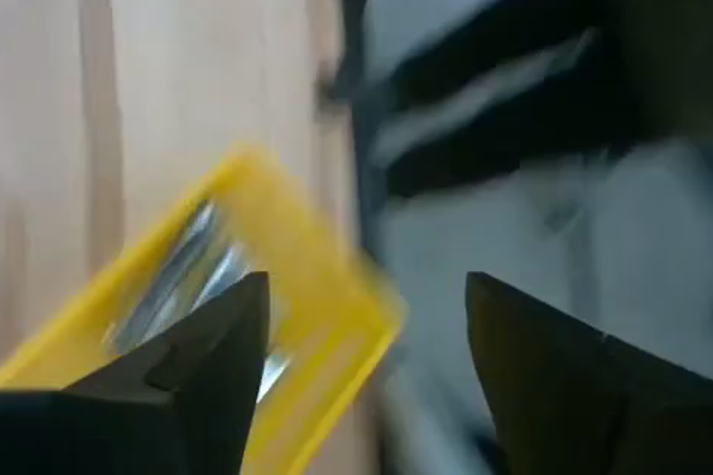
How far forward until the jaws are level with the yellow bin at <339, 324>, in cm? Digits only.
11.2
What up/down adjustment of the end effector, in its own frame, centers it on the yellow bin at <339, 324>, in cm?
down by 8.1
